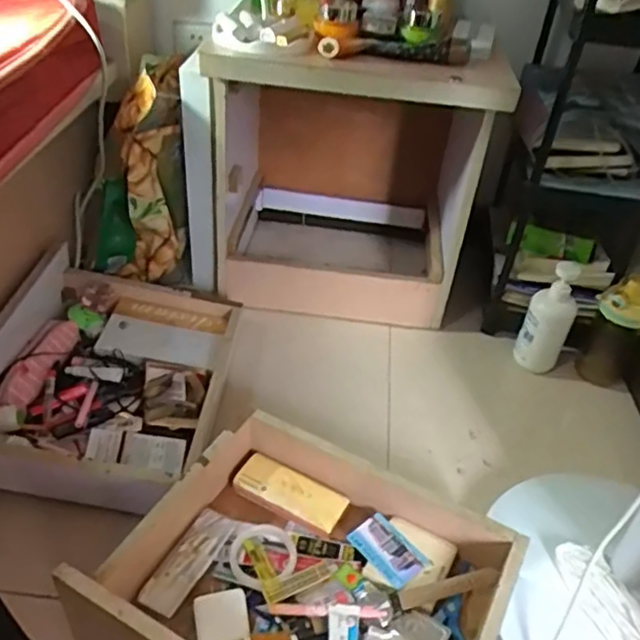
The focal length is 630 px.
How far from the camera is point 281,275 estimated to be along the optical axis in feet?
3.76

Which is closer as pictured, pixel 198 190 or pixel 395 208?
pixel 198 190

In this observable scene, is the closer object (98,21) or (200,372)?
(200,372)

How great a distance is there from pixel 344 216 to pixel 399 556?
2.733 feet

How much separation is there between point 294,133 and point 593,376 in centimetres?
70.8

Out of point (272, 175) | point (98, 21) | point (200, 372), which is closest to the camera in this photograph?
point (200, 372)

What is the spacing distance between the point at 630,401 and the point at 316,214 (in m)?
0.73

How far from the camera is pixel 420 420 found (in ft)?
3.27

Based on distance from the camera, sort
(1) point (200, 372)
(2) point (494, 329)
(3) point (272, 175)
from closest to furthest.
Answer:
(1) point (200, 372), (2) point (494, 329), (3) point (272, 175)

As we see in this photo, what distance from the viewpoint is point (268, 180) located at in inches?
53.20

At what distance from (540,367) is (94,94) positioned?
2.848 feet

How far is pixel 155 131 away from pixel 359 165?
1.468 feet

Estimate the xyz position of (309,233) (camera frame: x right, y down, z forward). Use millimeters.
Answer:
(-24, -195, 1435)

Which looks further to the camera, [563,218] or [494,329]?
[494,329]

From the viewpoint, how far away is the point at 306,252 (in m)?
1.44

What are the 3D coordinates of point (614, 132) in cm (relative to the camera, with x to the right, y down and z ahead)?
(44.7, -28.4, 96.3)

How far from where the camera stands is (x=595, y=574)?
0.72 meters

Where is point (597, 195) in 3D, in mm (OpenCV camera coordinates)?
(452, -202, 1034)

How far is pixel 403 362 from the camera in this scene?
3.605 feet

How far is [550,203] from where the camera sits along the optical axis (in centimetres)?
103.8

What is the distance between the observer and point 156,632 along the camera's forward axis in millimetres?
557

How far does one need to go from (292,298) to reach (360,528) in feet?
1.64

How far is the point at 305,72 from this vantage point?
0.92 meters
